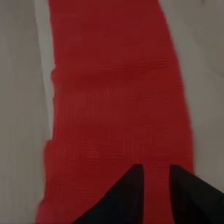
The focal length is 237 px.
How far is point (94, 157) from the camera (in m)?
0.152
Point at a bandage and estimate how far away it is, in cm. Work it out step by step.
Pixel: (116, 109)
Endpoints: (54, 125), (191, 133)
Size in the image = sqrt((191 - 54)**2 + (133 - 125)**2) = 137 px
Actual size ~ 9.4 cm
Depth = focal length * actual size / size in the image = 237 * 9.4 / 137 = 16.3 cm
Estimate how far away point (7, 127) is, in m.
0.175
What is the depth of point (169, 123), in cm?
15.8
